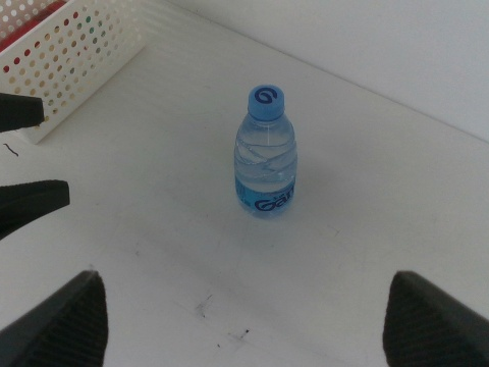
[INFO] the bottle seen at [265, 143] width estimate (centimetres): 5.9
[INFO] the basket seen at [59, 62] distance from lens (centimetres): 56.6
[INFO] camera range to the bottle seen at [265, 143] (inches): 16.5
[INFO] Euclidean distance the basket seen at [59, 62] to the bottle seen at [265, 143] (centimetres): 29.9
